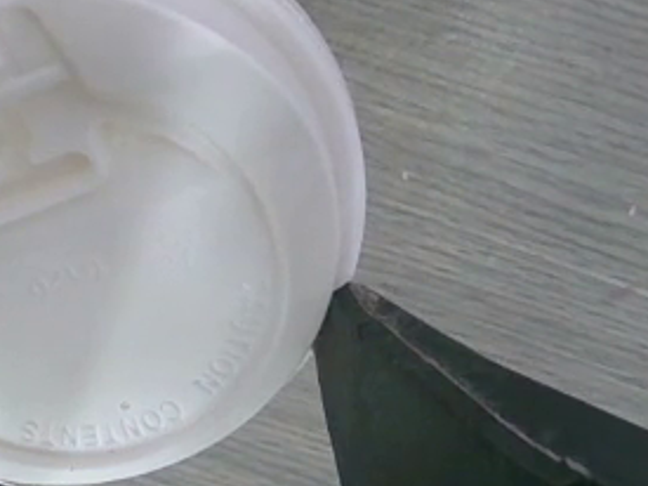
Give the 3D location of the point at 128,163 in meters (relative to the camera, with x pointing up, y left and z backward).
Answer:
(0.010, 0.025, -0.130)

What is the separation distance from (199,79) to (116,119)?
12mm

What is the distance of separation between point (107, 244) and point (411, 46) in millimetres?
136

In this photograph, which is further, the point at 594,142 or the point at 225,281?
the point at 594,142

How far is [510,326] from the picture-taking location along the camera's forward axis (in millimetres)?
286

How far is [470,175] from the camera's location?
26.8 cm

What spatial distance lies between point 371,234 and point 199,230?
13.7cm

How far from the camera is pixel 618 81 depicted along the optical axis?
0.866 feet

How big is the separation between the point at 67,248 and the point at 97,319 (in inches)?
0.46

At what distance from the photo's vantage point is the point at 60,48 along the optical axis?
122 mm

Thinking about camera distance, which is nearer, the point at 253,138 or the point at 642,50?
the point at 253,138

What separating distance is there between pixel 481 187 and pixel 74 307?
0.498 feet

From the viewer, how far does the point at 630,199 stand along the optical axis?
0.276 meters

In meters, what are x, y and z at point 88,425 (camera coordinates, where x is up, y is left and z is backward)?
(-0.027, 0.034, -0.146)

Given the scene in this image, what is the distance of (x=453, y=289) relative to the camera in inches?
11.01

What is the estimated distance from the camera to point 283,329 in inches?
5.76

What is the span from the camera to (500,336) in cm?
28.7

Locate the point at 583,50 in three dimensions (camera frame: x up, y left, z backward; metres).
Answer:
(0.046, -0.059, -0.259)

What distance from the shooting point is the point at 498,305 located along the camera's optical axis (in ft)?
0.929

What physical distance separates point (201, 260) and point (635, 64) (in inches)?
6.24

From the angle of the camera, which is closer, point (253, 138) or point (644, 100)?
point (253, 138)
